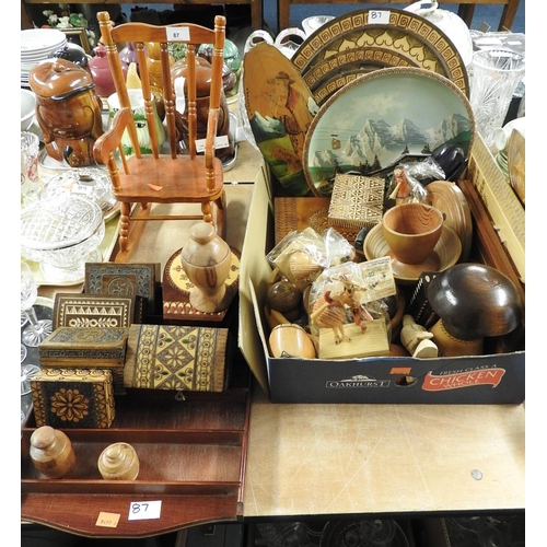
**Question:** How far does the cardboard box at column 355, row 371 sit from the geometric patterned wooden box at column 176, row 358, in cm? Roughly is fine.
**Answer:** 27

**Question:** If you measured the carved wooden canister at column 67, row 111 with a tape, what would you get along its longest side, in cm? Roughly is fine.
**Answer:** 23

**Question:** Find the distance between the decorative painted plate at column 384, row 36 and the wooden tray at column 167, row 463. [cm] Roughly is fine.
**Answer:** 88

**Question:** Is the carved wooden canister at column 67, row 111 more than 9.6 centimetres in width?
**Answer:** Yep.

